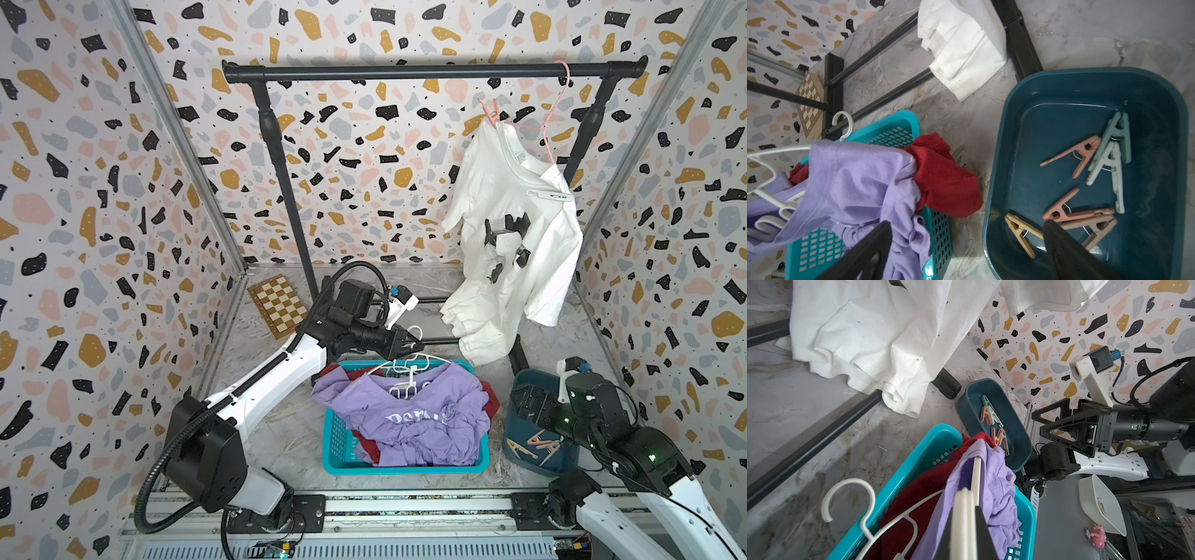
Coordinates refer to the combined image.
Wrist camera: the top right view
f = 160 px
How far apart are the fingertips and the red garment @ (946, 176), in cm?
9.3 cm
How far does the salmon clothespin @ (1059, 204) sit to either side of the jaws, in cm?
Right by 12.0 cm
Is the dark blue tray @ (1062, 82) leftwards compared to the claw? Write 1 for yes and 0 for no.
0
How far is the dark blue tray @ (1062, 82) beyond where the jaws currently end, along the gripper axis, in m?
0.145 m
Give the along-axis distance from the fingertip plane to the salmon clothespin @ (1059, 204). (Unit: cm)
8.8 cm
